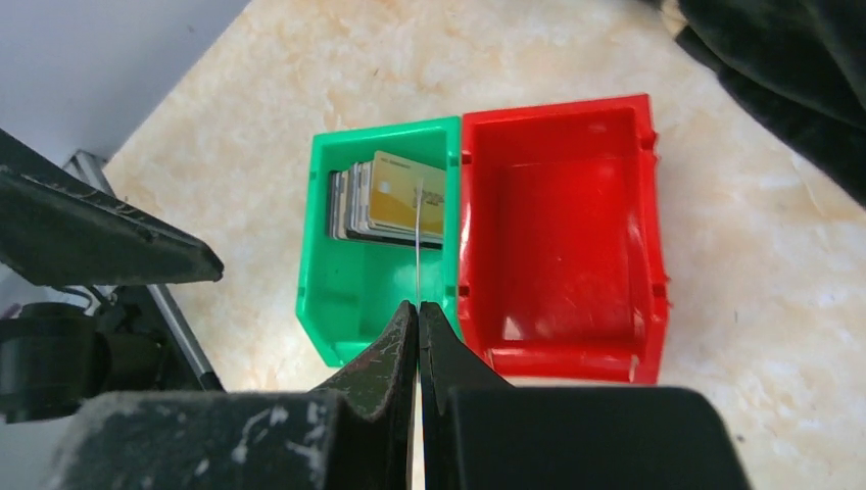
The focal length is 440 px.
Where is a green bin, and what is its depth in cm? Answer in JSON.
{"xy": [355, 281], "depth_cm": 37.7}
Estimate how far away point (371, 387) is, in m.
0.078
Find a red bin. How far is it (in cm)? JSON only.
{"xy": [564, 281], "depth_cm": 33.6}
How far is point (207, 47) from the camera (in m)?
0.545
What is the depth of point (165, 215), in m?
0.488
